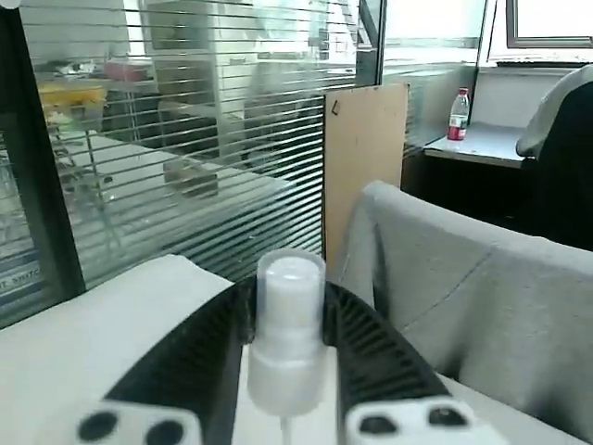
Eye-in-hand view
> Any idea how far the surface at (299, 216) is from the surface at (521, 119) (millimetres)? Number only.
1239
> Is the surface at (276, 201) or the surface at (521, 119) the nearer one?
surface at (276, 201)
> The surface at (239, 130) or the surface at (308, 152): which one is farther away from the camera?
surface at (308, 152)
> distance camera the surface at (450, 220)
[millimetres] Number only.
460
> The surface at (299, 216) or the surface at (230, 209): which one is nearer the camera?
surface at (230, 209)
